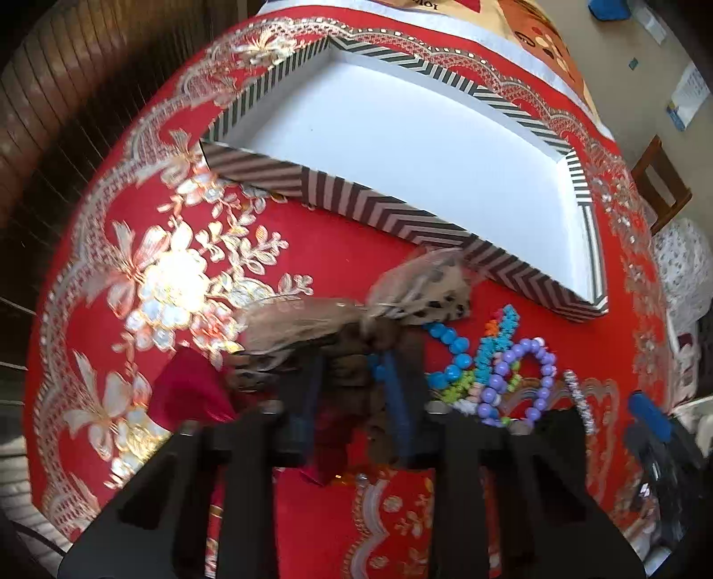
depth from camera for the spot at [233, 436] approximately 6.5 centimeters
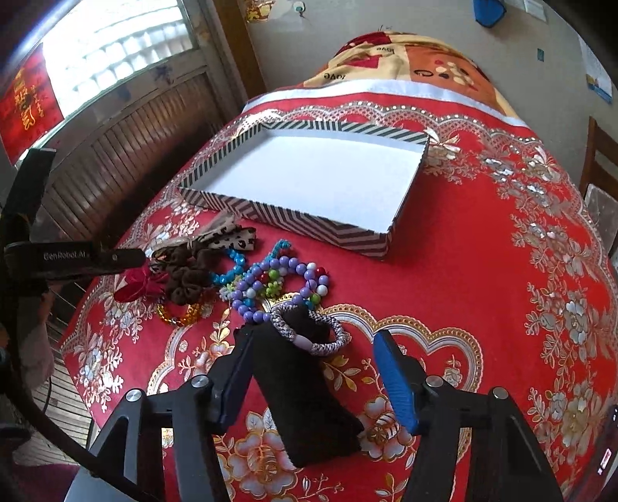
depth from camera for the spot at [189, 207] approximately 34.1 centimeters
